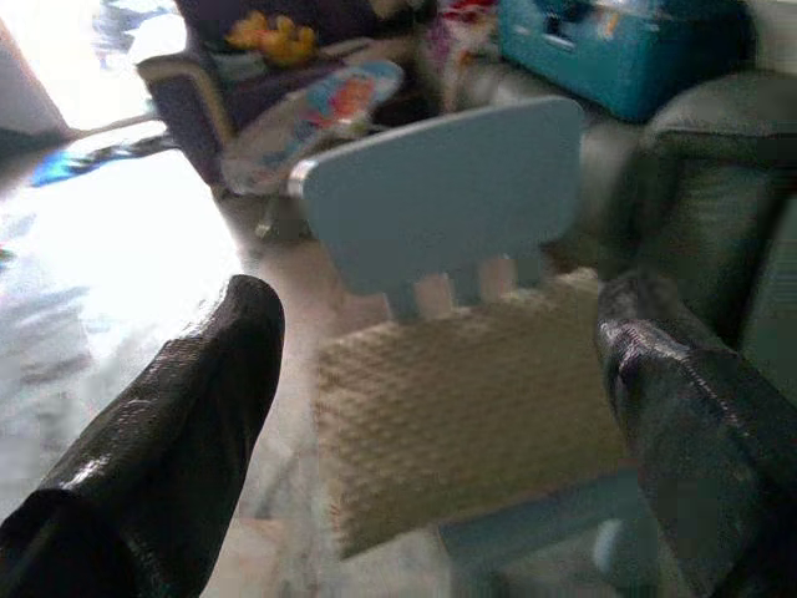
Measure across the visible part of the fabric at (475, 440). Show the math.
Actual size: about 22.9 cm
Edge pixels: (443, 320), (494, 508)
Size in the image = sqrt((494 - 443)^2 + (508 - 320)^2) = 195 px
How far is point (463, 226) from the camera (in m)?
0.63
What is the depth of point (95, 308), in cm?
140.2
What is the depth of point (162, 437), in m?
0.06
